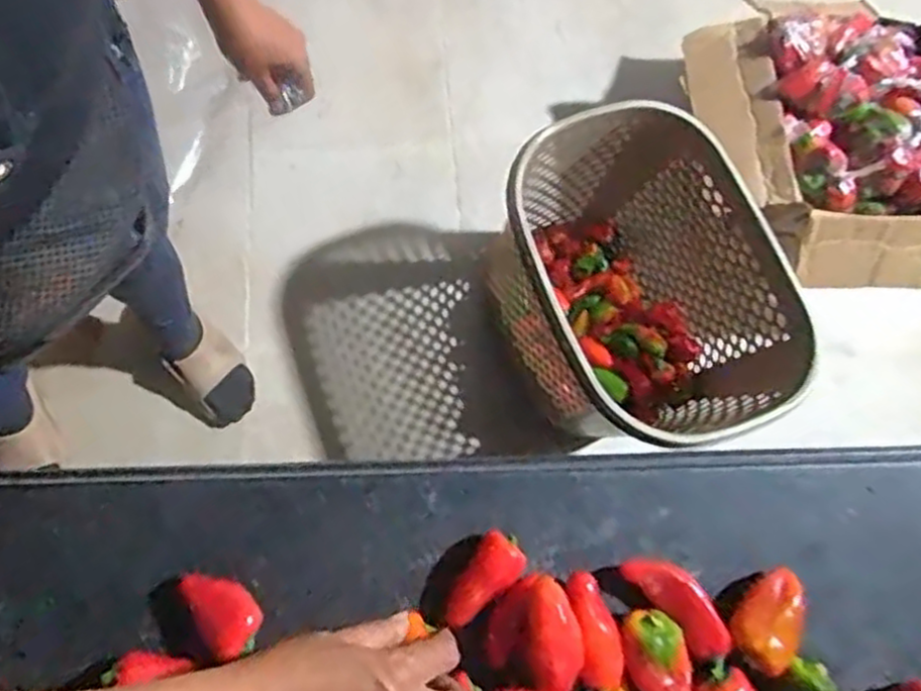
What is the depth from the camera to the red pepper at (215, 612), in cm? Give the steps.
Edges: (195, 572), (234, 660)
Real span parallel to the image plane ≈ 6.5 cm
Span in the image = √((234 - 195)² + (660 - 572)²) = 96 px
Focal length ≈ 710 px
Depth = focal length × real span / span in the image = 710 × 6.5 / 96 = 48.1 cm
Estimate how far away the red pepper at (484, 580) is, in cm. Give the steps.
Edges: (512, 540), (452, 630)
Real span parallel to the image plane ≈ 7.5 cm
Span in the image = √((512 - 452)² + (630 - 540)²) = 108 px
Depth = focal length × real span / span in the image = 710 × 7.5 / 108 = 49.3 cm
